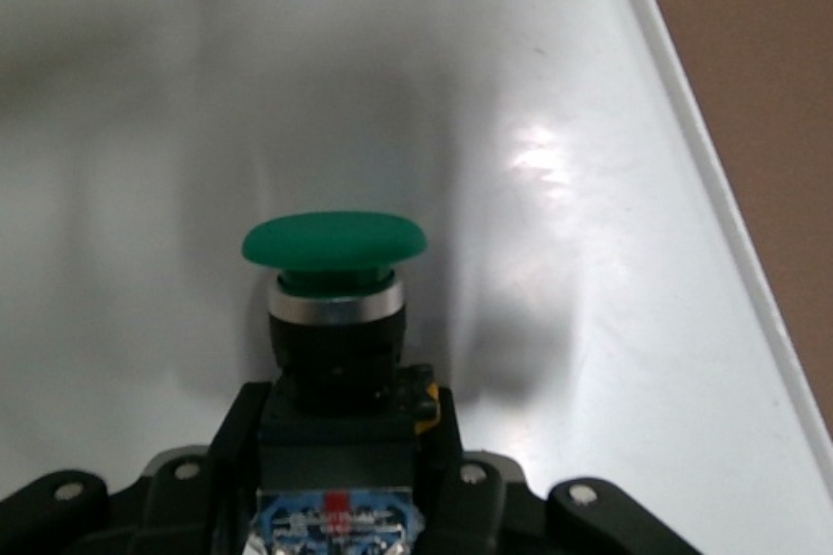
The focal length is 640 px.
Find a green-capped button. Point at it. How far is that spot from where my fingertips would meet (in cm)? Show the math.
Where the fingertips would meet: at (350, 424), depth ≈ 16.4 cm
Green-capped button: at (328, 252), depth ≈ 13.9 cm
Forward = object depth - fingertip depth = 13.9 - 16.4 = -2.5 cm
Right of the fingertips ≈ -0.3 cm
Down from the fingertips ≈ -4.7 cm
Total distance = √(forward² + right² + down²) = √((-2.5)² + (-0.3)² + (-4.7)²) = 5.3 cm
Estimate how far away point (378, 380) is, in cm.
13.9
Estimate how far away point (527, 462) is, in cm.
16.9
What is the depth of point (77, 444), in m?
0.172
